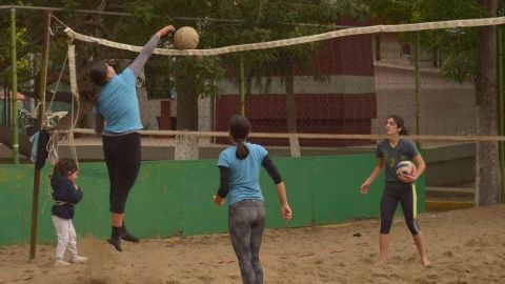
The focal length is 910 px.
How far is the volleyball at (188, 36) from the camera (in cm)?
948.4
